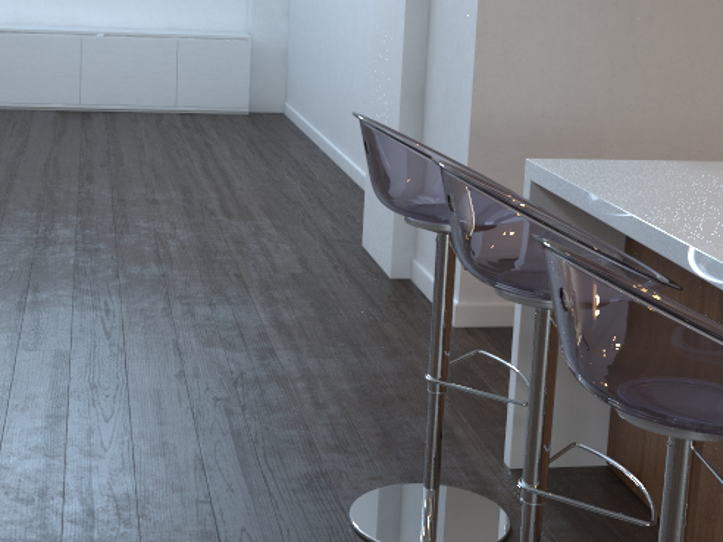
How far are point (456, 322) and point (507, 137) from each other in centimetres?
72

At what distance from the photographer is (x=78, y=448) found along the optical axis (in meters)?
3.62

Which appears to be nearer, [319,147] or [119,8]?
[319,147]

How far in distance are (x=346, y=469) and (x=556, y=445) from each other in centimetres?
59

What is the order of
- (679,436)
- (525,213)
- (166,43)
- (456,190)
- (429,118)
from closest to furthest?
(679,436) → (525,213) → (456,190) → (429,118) → (166,43)

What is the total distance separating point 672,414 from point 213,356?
114 inches

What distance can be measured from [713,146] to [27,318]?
2651 mm

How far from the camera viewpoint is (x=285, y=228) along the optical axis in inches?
253

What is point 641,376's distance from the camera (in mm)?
1713

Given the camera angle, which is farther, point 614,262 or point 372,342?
point 372,342

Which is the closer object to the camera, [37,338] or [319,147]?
[37,338]

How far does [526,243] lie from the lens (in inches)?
89.5

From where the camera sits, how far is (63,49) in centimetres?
992

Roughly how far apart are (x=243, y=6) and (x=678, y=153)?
6266mm

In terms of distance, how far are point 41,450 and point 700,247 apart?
194cm

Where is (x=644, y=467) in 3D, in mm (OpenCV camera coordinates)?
(735, 509, 3441)

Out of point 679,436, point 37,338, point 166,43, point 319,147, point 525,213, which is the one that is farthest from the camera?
point 166,43

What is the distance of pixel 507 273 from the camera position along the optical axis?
2.33m

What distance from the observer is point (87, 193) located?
23.0 ft

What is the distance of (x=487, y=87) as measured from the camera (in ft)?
15.5

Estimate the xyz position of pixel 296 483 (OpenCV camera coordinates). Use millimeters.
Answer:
(-172, 557, 3471)

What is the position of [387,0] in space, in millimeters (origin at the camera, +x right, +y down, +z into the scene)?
(112, -1177, 5611)

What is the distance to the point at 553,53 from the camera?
4.75 m
